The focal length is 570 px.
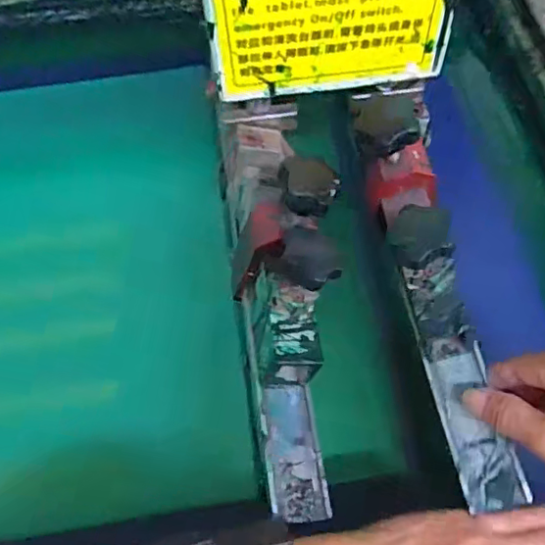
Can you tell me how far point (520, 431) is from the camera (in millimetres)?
302

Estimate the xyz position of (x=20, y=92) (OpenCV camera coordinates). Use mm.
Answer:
(-331, -230, 819)

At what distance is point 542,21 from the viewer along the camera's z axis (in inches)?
26.79

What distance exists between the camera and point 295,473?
1.112 feet

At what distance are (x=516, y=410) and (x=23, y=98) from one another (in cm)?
75.1

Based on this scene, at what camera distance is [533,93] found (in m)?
0.665

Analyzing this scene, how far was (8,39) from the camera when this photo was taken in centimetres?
79.5

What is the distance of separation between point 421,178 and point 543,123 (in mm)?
344

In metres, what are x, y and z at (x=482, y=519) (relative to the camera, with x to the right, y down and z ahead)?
(0.126, 0.148, 0.317)

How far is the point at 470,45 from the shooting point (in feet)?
2.414

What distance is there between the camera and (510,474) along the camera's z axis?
0.323 meters

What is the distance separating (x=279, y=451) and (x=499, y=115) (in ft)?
1.701

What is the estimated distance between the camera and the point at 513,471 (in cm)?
32.3

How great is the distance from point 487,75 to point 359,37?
1.468ft

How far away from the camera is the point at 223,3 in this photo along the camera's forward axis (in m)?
0.304

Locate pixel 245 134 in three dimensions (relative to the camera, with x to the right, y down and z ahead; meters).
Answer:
(-0.016, -0.086, 0.390)
